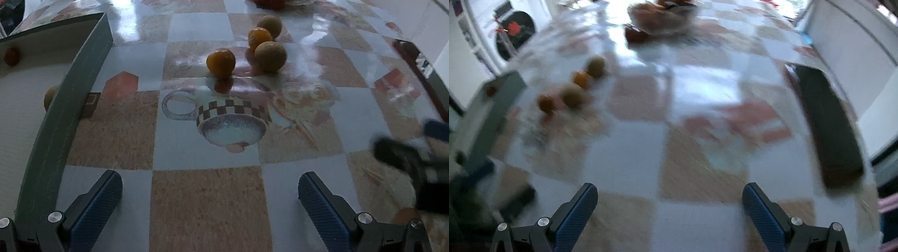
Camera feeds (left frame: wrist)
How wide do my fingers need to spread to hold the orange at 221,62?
Side to side, the width of the orange at 221,62 is about 2.3 centimetres.

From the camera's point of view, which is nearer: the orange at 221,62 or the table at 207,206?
Of the two, the orange at 221,62 and the table at 207,206, the one nearest the camera is the table.

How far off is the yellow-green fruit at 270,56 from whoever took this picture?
The z-distance from the camera to the yellow-green fruit at 270,56 is 16.4 centimetres.

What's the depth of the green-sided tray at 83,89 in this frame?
Along the camera's viewing axis, the green-sided tray at 83,89 is 14.5 centimetres out.

